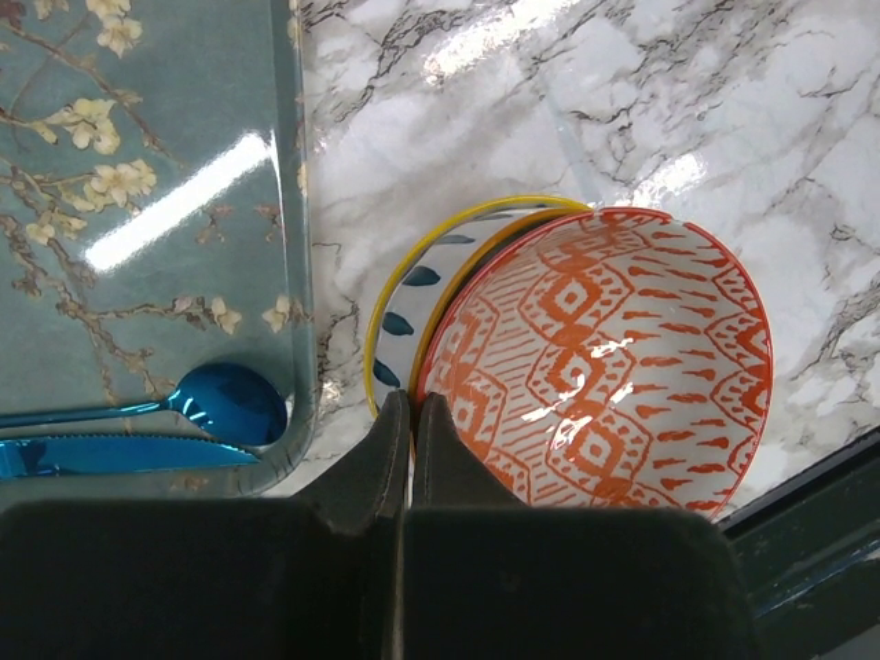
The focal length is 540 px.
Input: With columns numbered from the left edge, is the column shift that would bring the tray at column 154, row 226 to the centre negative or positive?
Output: positive
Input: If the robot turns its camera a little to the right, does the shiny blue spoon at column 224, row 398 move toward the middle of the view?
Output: no
